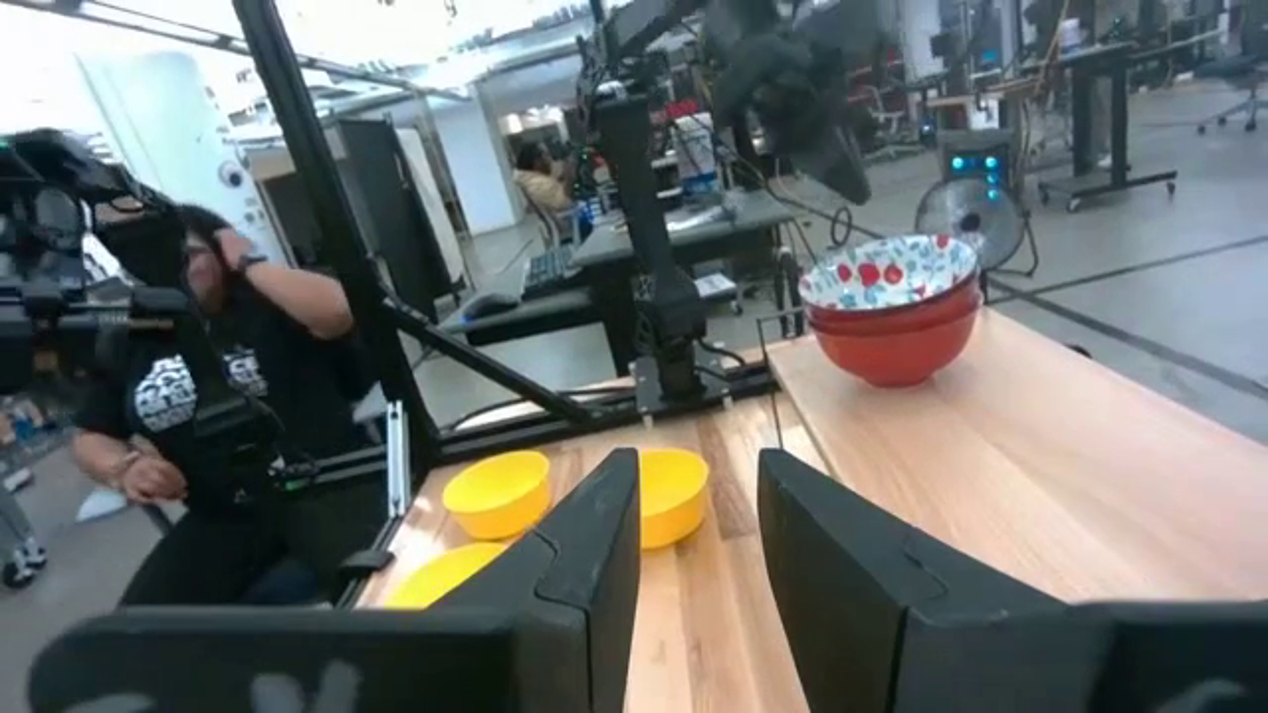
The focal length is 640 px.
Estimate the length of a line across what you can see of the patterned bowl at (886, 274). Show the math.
Physical size ~ 12.0 cm
Edges: (801, 296), (975, 252)
Apparent size = sqrt((975 - 801)**2 + (296 - 252)**2) = 179 px
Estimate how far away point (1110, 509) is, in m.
0.29
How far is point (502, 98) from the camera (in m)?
4.88
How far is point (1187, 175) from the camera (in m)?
4.29
